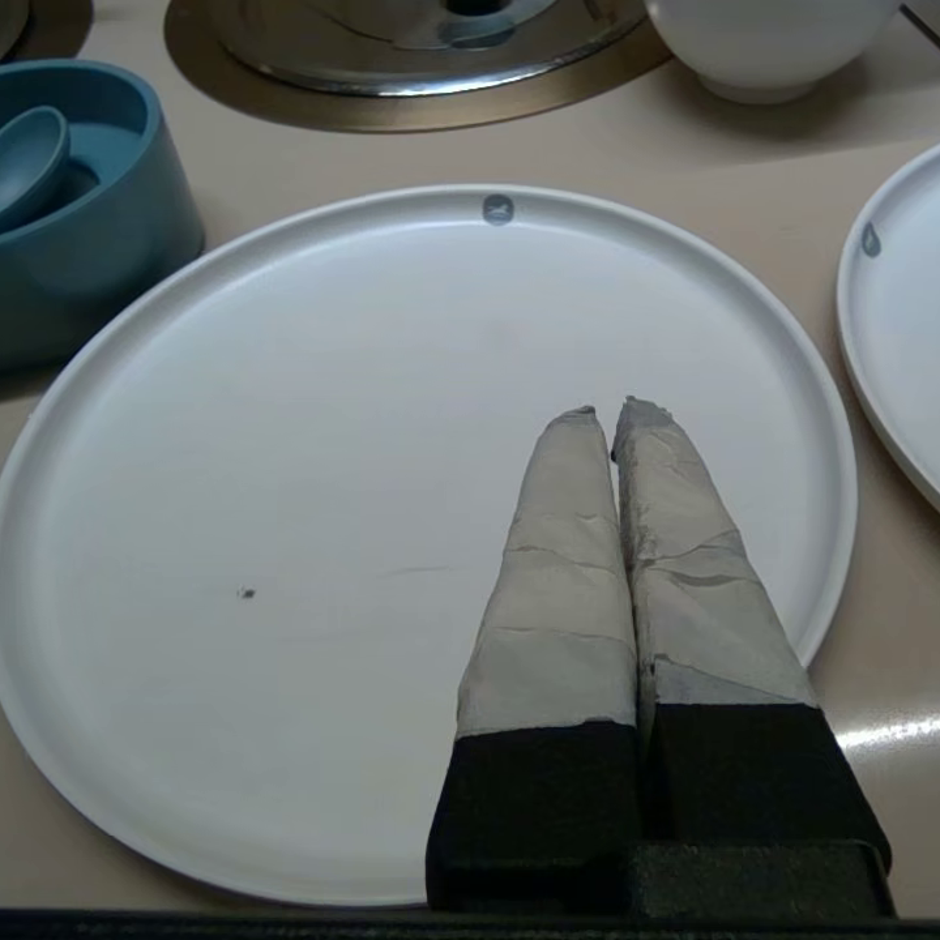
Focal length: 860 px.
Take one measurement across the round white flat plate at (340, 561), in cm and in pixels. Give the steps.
Real size: about 23.7 cm
Endpoints: (28, 754), (772, 295)
Size in pixels = sqrt((772 - 28)^2 + (754 - 295)^2) = 874 px
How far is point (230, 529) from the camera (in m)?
0.245
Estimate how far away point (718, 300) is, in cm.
27.6
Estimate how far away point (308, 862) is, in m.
0.185
